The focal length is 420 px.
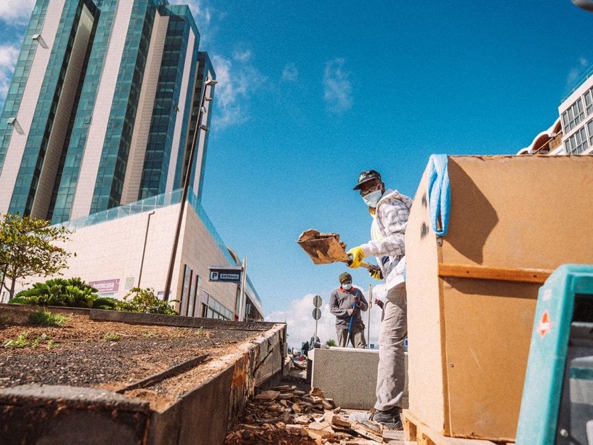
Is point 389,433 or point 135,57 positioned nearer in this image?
point 389,433

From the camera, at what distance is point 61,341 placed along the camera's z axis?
154 inches

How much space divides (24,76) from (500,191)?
6494 cm

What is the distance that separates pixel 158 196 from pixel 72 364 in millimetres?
25678

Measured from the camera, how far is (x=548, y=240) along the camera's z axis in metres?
2.08

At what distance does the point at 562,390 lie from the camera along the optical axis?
120 centimetres

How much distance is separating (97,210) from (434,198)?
46.6 meters

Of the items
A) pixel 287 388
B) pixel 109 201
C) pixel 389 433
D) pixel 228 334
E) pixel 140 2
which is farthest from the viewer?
pixel 140 2

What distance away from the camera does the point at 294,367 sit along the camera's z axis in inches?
353

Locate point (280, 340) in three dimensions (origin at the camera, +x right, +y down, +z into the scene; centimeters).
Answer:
(-27, 194, 688)

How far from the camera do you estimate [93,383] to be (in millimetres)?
1743

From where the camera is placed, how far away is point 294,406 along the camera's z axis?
3.93 m

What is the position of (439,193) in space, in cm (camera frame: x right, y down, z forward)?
(75, -15, 220)

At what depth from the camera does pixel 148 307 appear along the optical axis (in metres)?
13.4

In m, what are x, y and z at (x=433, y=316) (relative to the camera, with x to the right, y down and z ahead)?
(0.70, 0.48, 2.16)

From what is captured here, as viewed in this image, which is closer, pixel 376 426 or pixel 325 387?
pixel 376 426

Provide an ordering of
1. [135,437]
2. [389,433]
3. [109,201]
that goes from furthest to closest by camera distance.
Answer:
[109,201] > [389,433] > [135,437]

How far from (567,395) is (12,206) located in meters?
55.1

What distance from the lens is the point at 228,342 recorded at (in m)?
4.82

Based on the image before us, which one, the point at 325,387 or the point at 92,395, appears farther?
the point at 325,387

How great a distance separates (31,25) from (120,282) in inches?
1927

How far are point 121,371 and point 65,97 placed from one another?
61.6m

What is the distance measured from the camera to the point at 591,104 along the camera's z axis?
1710 inches
